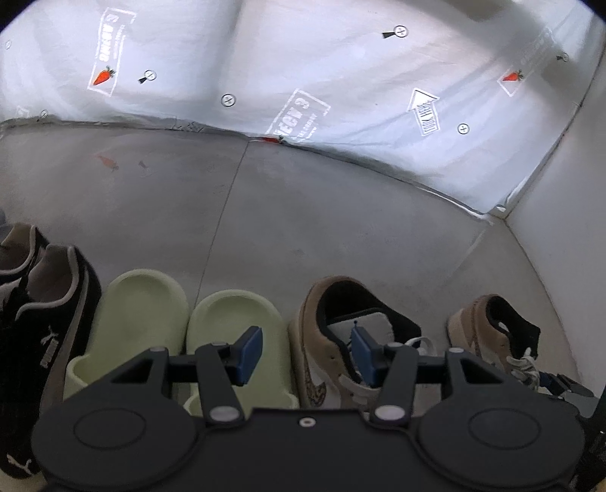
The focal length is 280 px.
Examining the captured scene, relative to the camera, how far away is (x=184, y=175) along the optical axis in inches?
17.09

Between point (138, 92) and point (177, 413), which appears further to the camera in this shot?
point (138, 92)

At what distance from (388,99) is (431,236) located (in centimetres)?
30.0

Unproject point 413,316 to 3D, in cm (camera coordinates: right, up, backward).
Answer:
(14.7, -7.4, -37.3)

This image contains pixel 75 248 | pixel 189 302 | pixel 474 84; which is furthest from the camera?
pixel 474 84

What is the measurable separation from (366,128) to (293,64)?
8.15 inches

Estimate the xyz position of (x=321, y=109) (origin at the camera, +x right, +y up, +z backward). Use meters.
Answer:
(0.027, 0.316, -0.515)

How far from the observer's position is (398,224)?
20.49 inches

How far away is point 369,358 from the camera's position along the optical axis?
10.9 cm

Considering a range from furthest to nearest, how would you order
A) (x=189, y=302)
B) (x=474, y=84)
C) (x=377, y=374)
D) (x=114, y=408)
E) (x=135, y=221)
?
(x=474, y=84) > (x=135, y=221) > (x=189, y=302) > (x=377, y=374) > (x=114, y=408)

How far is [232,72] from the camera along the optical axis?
454 mm

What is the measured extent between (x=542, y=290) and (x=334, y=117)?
69.4 centimetres

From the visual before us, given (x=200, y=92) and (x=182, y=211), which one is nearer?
(x=182, y=211)

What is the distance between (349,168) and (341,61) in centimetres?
25.1

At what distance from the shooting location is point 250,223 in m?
0.40

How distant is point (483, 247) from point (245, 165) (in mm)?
570

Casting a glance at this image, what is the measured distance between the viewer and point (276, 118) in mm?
530

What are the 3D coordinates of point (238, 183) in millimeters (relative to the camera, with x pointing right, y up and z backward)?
(-120, 137, -456)

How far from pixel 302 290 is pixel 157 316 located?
0.577ft

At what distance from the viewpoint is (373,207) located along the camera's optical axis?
0.53m

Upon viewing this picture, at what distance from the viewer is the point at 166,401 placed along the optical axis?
0.06 metres

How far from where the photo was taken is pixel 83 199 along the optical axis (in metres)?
0.33
